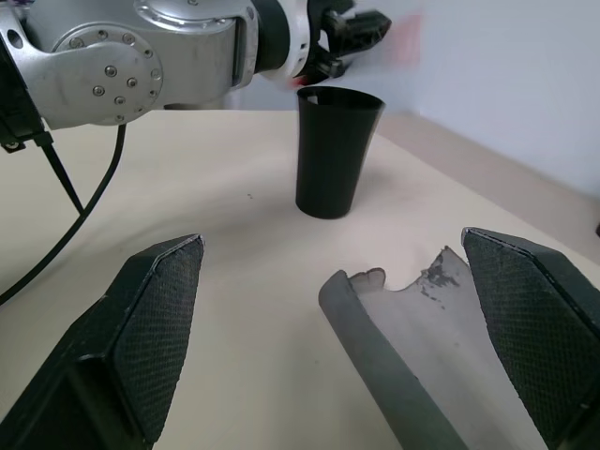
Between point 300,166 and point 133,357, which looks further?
point 300,166

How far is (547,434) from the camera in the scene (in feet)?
0.221

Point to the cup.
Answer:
[335,149]

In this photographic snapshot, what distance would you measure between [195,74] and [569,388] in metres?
0.210

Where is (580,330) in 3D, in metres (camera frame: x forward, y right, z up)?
(0.060, 0.047, -0.017)

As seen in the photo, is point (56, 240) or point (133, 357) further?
point (56, 240)

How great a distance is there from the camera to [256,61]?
9.47 inches

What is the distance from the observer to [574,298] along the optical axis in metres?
0.063

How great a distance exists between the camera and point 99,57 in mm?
173

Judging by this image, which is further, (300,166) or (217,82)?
(300,166)

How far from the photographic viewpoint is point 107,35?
6.70 inches

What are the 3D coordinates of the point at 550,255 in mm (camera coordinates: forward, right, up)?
(73, 51, -6)

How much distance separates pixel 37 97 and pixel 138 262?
5.94 inches

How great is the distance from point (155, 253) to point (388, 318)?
0.218 meters

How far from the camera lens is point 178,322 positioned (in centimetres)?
8.2

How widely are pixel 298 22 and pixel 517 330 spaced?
0.710 feet

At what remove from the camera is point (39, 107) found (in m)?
0.175

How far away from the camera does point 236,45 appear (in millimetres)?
215
